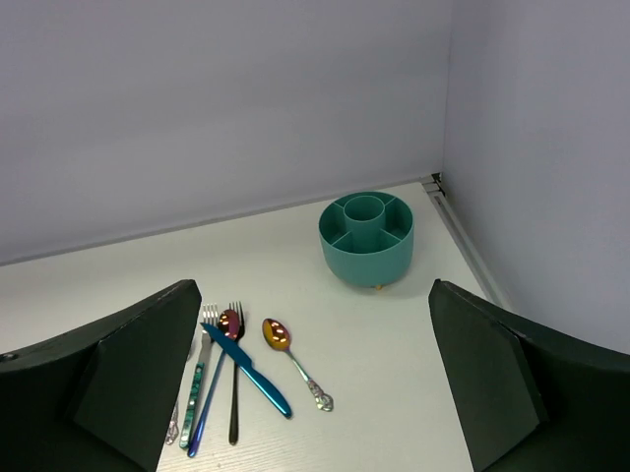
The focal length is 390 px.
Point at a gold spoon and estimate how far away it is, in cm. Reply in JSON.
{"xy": [277, 334], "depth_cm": 57.0}
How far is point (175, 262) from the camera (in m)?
0.74
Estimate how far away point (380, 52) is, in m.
0.66
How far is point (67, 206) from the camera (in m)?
0.79
